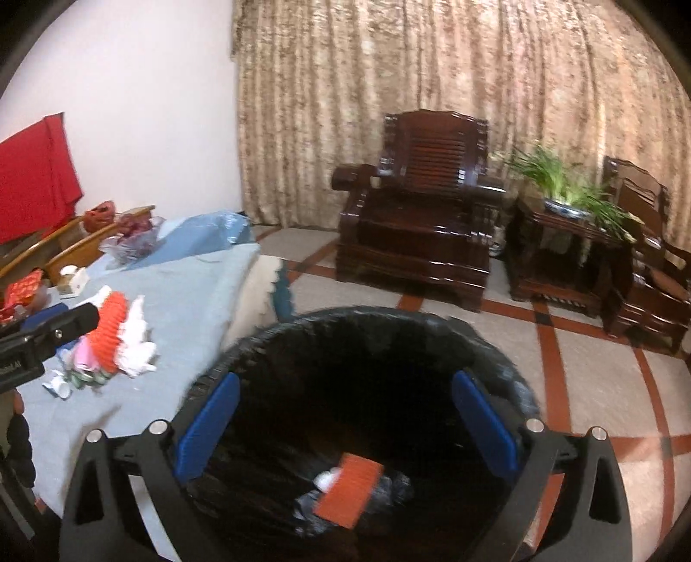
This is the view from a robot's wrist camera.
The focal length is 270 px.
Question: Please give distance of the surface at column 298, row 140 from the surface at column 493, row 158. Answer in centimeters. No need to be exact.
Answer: roughly 158 cm

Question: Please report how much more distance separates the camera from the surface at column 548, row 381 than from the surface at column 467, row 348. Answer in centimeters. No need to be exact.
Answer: roughly 50 cm

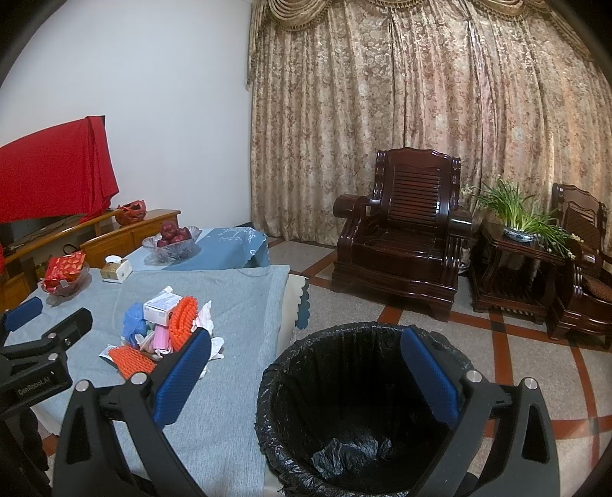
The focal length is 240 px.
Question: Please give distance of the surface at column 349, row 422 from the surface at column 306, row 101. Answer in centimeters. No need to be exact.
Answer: roughly 257 cm

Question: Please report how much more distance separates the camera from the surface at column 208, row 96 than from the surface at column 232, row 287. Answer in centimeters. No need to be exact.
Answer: roughly 124 cm

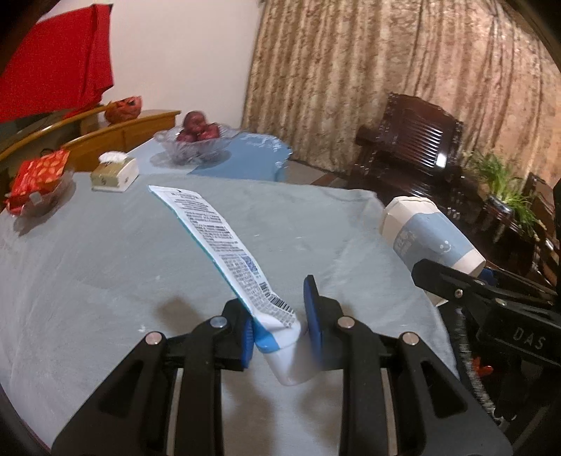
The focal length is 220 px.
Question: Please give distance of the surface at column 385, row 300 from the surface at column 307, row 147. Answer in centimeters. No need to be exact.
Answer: roughly 212 cm

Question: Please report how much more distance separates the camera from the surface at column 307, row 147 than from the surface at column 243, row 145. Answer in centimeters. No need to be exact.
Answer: roughly 138 cm

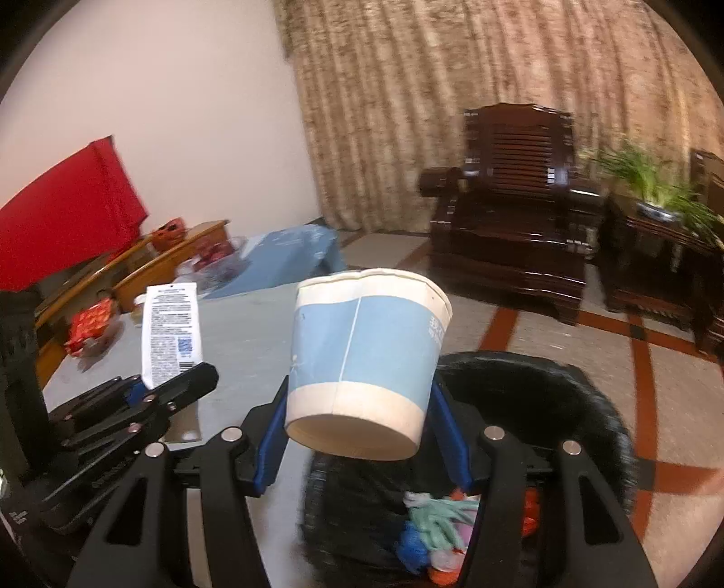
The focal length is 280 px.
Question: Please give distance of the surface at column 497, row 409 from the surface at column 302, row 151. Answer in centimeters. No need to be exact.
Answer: roughly 267 cm

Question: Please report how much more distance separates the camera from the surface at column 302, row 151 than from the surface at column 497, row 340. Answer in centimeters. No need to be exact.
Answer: roughly 126 cm

